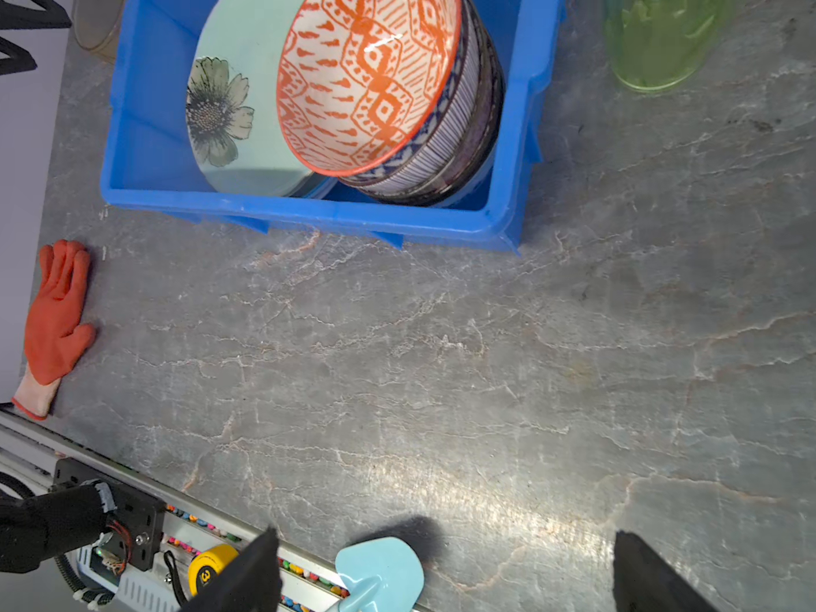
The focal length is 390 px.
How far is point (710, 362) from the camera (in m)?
0.246
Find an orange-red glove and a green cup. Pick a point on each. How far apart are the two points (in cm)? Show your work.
Orange-red glove: pixel (56, 340), depth ≈ 49.8 cm
Green cup: pixel (664, 54), depth ≈ 23.7 cm
Difference across the image ≈ 65.4 cm
Depth difference = 49.8 − 23.7 = 26.1 cm
Distance = √(difference across the image² + depth difference²) = √(65.4² + 26.1²) = 70.4 cm
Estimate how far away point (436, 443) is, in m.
0.311
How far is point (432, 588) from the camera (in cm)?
30.5
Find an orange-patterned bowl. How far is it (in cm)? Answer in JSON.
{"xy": [368, 54], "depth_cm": 24.5}
